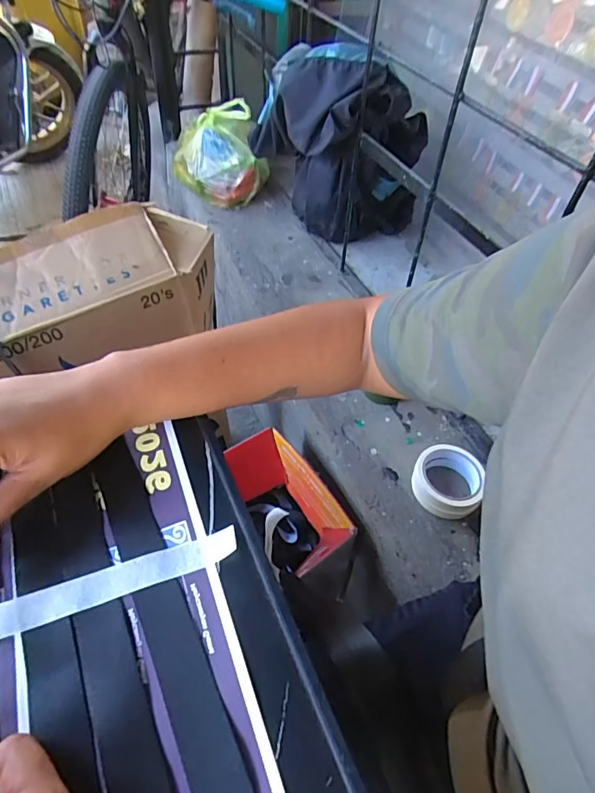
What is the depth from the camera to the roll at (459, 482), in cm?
68.5
